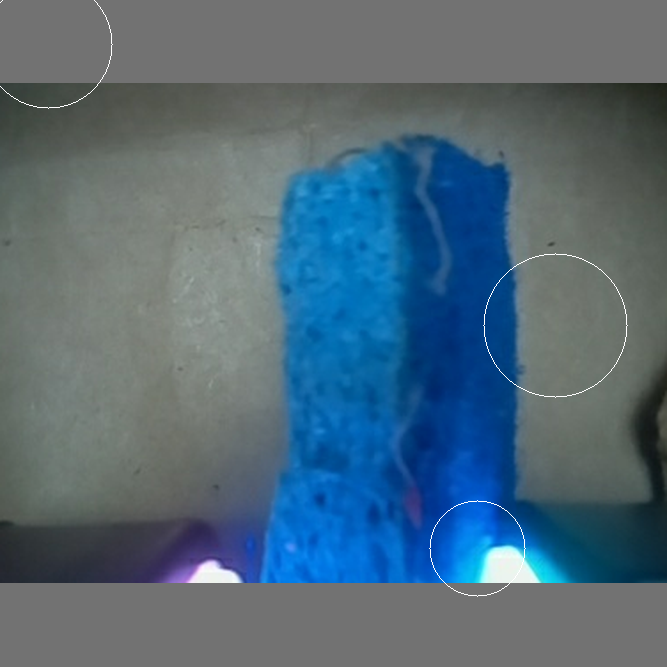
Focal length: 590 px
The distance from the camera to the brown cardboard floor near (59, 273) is 3.1 inches.
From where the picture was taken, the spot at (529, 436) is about 3.1 inches away.
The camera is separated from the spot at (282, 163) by 3.2 inches.
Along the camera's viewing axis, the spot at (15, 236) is 3.1 inches out.
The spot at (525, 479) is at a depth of 3.1 inches.
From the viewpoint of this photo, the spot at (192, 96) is 3.1 inches away.
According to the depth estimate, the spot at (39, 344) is 3.1 inches from the camera.
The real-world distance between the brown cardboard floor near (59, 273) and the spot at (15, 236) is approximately 0.3 inches.
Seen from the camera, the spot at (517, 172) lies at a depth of 3.2 inches.
